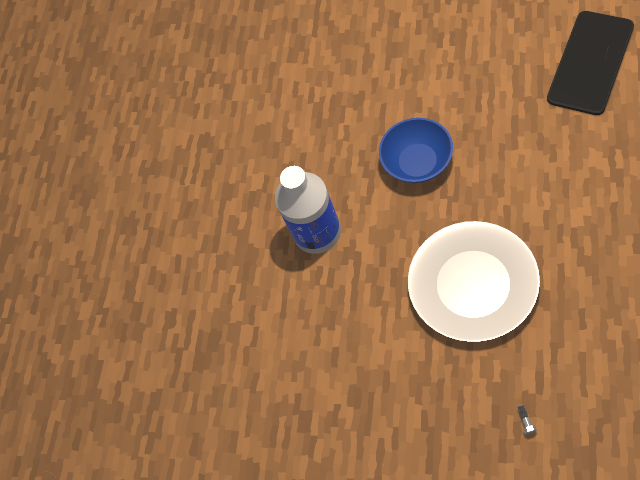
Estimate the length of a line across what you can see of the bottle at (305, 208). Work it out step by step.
Physical size ≈ 6.2 cm
Endpoints: (284, 220), (329, 197)
Apparent size = √((329 - 284)² + (220 - 197)²) = 51 px
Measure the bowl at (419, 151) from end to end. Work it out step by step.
Physical size ≈ 9.5 cm
Endpoints: (379, 151), (452, 151)
Apparent size = 452 - 379 = 73 px
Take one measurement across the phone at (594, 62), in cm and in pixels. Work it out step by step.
Physical size ≈ 7.5 cm
Endpoints: (563, 52), (617, 71)
Apparent size = √((617 - 563)² + (71 - 52)²) = 57 px
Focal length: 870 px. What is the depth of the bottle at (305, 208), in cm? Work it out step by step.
Depth = focal length · physical size / apparent size = 870 · 6.2 / 51 = 105.8 cm
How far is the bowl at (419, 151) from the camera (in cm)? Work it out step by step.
Depth = focal length · physical size / apparent size = 870 · 9.5 / 73 = 113.2 cm
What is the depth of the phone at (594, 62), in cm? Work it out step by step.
Depth = focal length · physical size / apparent size = 870 · 7.5 / 57 = 114.5 cm
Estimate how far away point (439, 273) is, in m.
1.070
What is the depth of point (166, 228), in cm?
117.9
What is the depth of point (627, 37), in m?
1.157
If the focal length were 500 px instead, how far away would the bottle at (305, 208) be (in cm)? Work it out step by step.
Depth = focal length · physical size / apparent size = 500 · 6.2 / 51 = 60.8 cm
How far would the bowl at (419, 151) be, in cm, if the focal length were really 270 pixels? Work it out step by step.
Depth = focal length · physical size / apparent size = 270 · 9.5 / 73 = 35.1 cm
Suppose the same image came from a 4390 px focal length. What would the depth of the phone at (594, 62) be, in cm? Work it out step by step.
Depth = focal length · physical size / apparent size = 4390 · 7.5 / 57 = 577.6 cm
